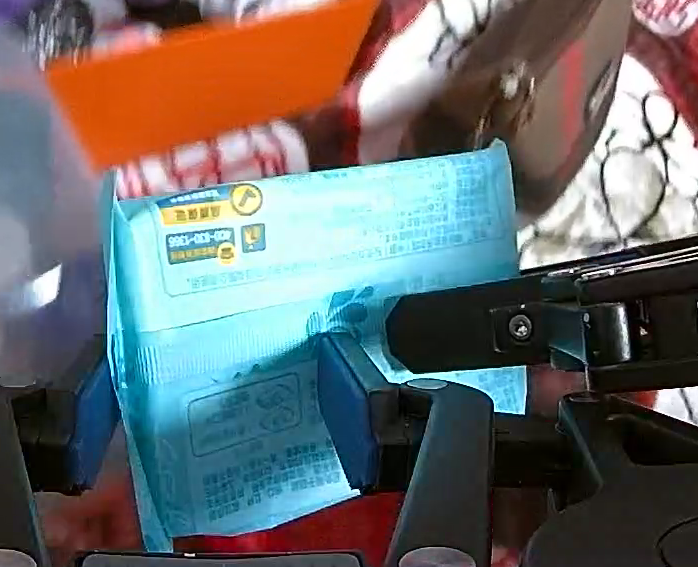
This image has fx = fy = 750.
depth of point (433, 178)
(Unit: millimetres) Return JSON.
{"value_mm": 183}
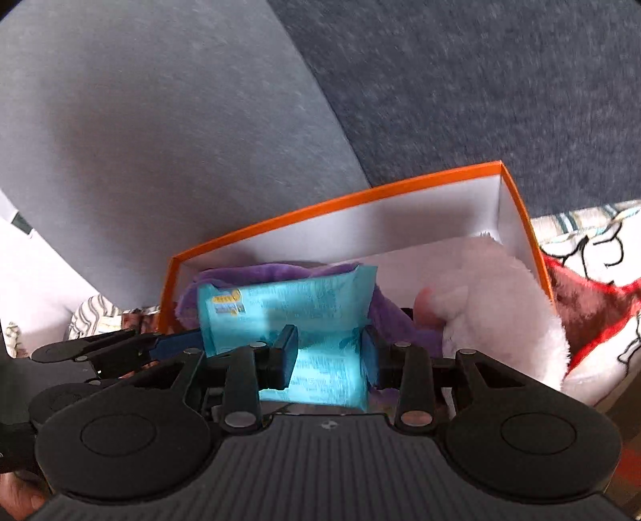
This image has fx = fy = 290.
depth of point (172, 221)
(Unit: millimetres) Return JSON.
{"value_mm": 285}
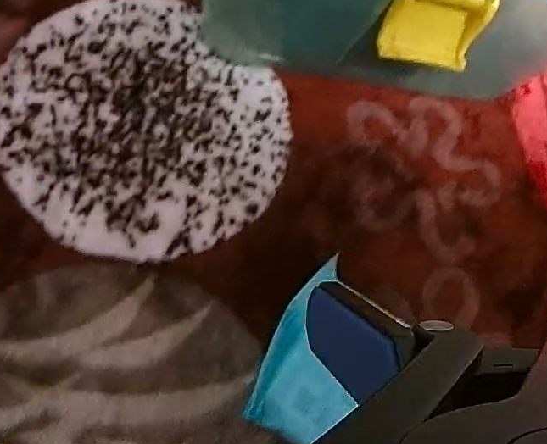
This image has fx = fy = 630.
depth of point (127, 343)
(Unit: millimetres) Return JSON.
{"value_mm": 253}
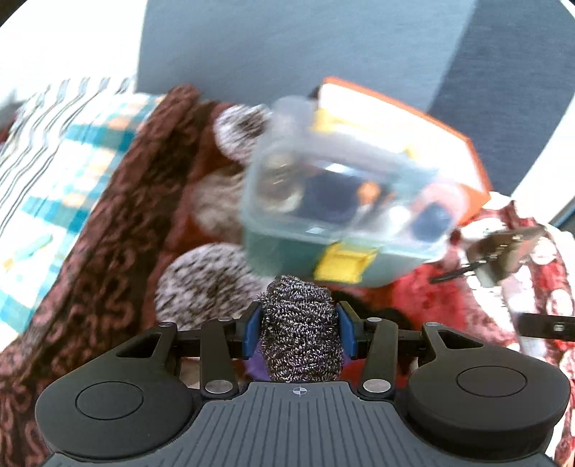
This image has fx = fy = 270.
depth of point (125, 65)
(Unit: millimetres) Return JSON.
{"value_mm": 407}
